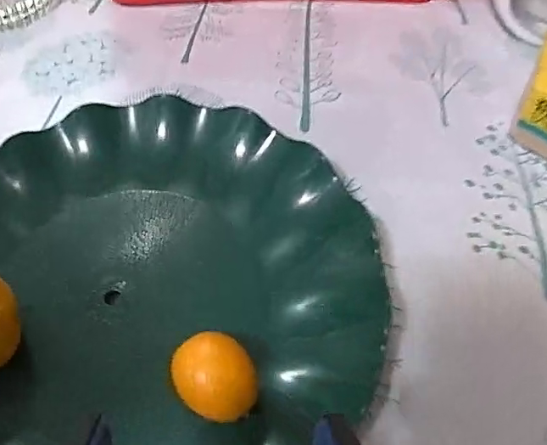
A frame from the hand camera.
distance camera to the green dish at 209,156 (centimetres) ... 27.5
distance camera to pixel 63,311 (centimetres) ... 22.9
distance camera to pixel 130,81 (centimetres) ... 34.0
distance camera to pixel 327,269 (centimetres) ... 23.4
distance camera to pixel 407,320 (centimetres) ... 23.5
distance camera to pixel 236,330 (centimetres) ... 22.4
